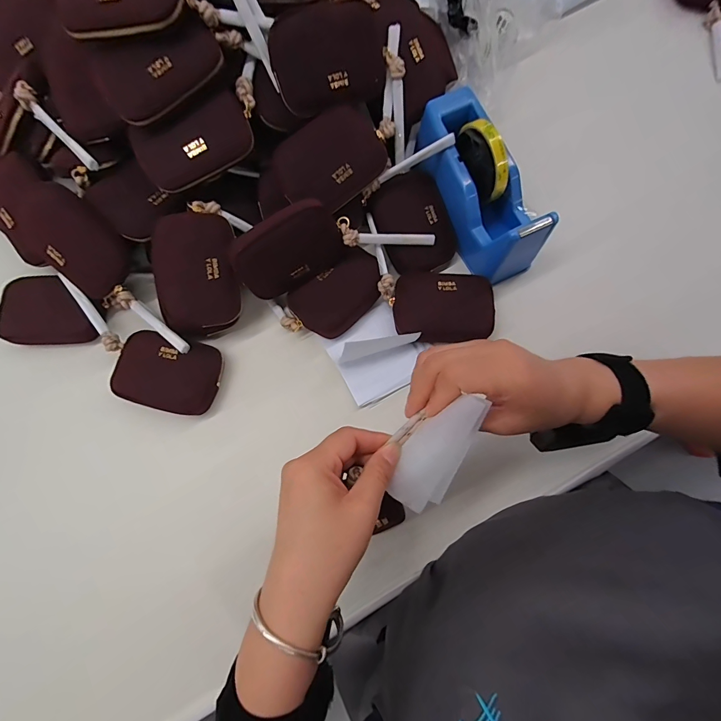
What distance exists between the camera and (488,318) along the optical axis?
1.371 ft

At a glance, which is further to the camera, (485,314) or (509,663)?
(485,314)

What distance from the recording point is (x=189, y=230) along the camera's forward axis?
14.67 inches

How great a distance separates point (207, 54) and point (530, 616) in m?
0.522

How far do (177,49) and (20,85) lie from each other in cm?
20.1

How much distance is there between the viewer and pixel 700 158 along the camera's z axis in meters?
0.725

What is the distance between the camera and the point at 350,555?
0.216 m

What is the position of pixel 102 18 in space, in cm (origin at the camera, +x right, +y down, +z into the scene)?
(-23.2, -30.6, 32.3)

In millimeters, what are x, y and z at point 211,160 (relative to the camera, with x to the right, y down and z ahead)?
(-153, -206, 371)

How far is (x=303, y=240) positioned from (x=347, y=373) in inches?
6.24

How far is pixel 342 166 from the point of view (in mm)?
381

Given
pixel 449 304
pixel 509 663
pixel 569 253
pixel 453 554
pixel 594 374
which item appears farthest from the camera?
pixel 569 253

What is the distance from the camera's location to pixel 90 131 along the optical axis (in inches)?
15.32

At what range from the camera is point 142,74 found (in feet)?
1.113

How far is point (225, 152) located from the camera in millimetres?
368

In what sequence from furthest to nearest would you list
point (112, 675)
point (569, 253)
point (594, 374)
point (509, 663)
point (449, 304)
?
point (569, 253)
point (112, 675)
point (449, 304)
point (594, 374)
point (509, 663)

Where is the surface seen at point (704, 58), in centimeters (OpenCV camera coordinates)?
(51.4, -45.1, 53.9)

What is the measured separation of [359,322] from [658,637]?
0.350m

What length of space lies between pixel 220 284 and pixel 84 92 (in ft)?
0.832

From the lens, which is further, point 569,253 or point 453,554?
point 569,253

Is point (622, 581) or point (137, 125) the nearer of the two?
point (622, 581)

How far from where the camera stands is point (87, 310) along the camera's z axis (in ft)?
1.372
